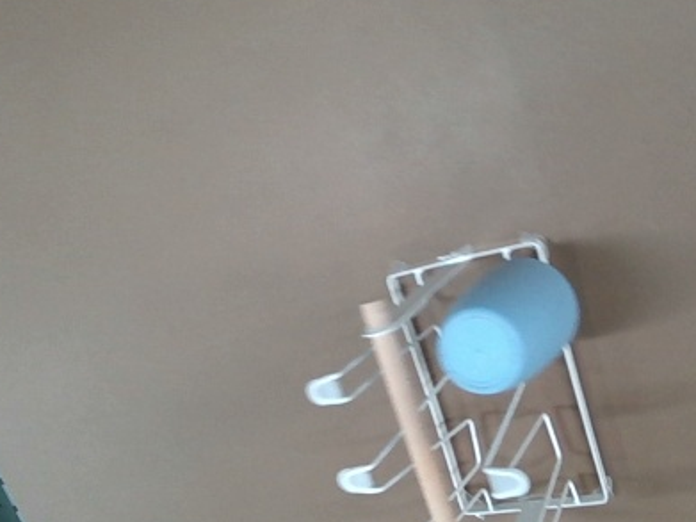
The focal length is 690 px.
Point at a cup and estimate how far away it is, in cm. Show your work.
Pixel: (506, 330)
Endpoints: (469, 289), (545, 366)
Size in the image = sqrt((545 - 469)^2 + (366 - 289)^2) = 108 px
Physical size ≈ 6.6 cm
Distance from the camera = focal length * physical size / size in the image = 690 * 6.6 / 108 = 42.2 cm
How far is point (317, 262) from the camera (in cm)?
60.8
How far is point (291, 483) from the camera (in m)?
0.702
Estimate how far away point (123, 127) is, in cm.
63.1
